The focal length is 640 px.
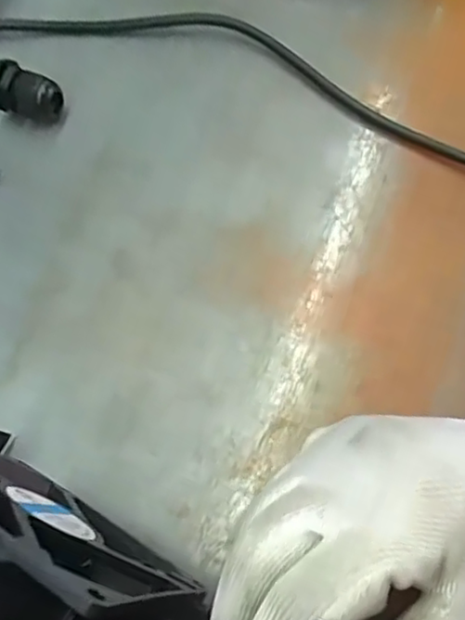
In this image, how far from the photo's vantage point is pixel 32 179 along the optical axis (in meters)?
0.36

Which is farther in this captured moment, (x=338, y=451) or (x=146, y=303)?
(x=146, y=303)

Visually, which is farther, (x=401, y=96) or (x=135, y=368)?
(x=401, y=96)

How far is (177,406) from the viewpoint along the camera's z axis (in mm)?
291

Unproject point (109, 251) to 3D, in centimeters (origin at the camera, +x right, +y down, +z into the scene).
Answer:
(-5.8, -2.6, 33.6)

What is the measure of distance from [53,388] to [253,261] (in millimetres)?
111

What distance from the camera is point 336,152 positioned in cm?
33.8

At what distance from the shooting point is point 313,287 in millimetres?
304

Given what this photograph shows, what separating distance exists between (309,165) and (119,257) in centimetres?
10.7

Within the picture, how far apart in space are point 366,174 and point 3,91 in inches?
7.54

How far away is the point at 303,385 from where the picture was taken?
0.935 feet

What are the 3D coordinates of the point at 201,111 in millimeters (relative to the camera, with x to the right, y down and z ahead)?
(-13, -103, 364)

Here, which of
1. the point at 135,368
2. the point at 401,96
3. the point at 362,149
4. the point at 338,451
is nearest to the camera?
the point at 338,451

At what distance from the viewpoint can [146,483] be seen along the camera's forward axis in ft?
0.92

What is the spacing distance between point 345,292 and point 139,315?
98 mm

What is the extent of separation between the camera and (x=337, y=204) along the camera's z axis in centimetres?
32.4

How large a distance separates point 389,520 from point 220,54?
306mm

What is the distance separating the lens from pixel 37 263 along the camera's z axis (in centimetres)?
34.0

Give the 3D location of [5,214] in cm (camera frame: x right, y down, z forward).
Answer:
(-11.2, -4.5, 35.7)

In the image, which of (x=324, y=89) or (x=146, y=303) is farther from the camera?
(x=324, y=89)

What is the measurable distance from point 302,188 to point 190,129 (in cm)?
7.2

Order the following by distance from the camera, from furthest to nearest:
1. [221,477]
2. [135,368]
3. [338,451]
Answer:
1. [135,368]
2. [221,477]
3. [338,451]

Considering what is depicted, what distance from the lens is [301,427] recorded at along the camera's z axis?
0.28m
